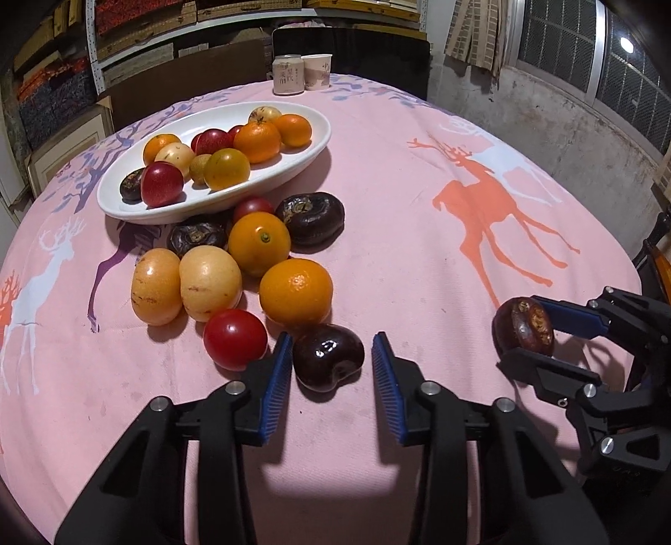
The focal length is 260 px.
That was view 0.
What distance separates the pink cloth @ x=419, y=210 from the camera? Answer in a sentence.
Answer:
Its depth is about 193mm.
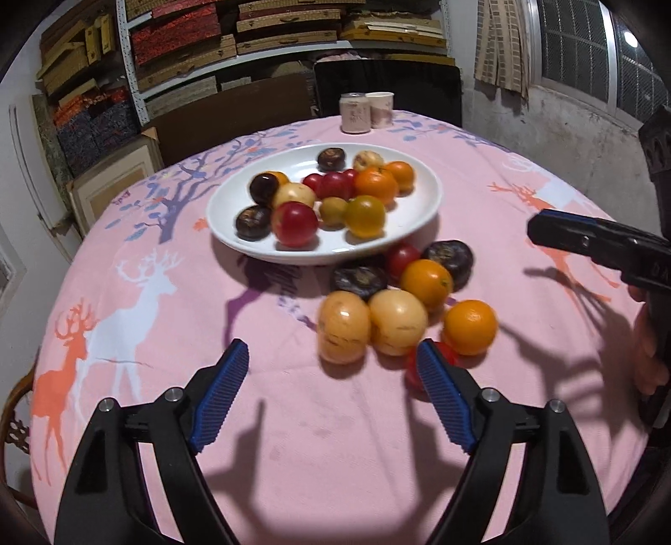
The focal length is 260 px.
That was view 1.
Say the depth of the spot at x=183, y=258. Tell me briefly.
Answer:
Approximately 252mm.
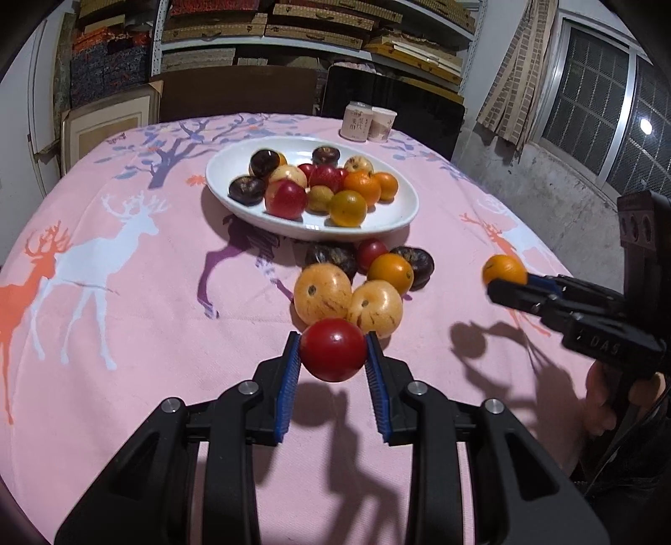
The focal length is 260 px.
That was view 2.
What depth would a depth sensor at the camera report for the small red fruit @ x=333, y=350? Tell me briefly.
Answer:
About 102mm.
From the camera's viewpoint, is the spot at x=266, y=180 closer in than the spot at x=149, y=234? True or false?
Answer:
False.
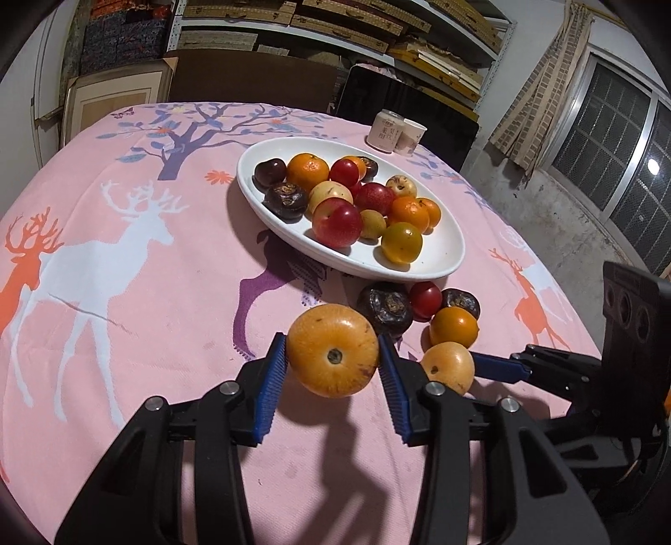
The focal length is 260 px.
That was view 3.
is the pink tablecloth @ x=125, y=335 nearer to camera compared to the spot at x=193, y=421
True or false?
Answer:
False.
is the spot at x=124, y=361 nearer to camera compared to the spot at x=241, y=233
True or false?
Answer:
True.
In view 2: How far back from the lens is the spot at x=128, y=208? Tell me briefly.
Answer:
About 227mm.
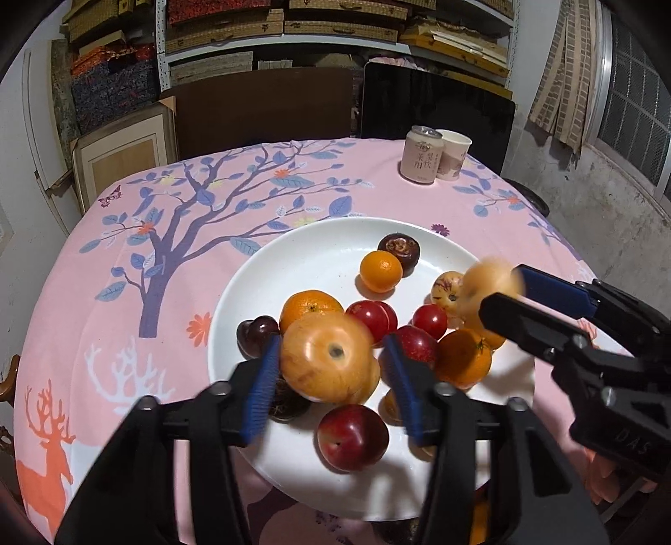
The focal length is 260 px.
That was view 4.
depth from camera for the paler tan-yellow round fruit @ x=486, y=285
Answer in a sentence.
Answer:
I'd estimate 109mm.
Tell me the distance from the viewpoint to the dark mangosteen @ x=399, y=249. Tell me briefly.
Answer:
About 237mm from the camera.
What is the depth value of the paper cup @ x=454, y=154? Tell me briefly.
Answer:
378mm, roughly.
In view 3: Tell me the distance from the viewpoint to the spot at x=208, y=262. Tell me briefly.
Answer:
Around 174mm.
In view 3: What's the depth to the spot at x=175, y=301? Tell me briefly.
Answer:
144mm or so.
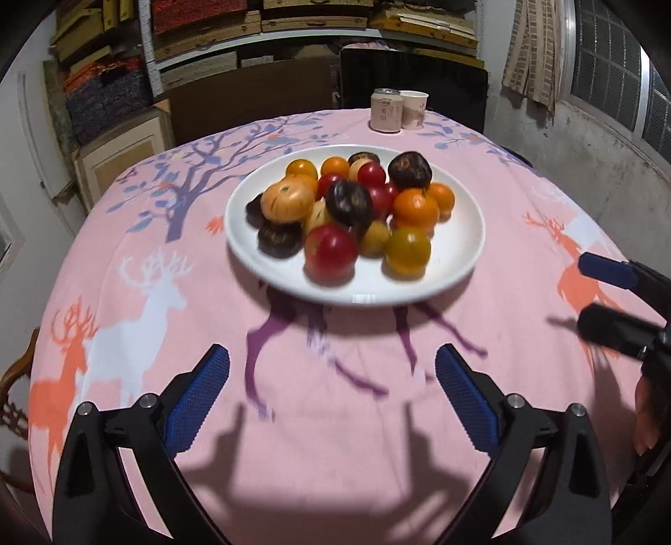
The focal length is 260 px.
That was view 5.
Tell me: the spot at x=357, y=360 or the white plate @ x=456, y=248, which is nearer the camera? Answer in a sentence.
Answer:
It's the spot at x=357, y=360.
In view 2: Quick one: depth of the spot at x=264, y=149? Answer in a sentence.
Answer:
I'd say 246mm.
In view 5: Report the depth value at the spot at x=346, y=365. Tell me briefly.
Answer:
168mm or so.
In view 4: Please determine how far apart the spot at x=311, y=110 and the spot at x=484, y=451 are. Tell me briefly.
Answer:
Roughly 1274mm.
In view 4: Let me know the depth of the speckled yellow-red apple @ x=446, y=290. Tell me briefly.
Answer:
Looks like 196mm.
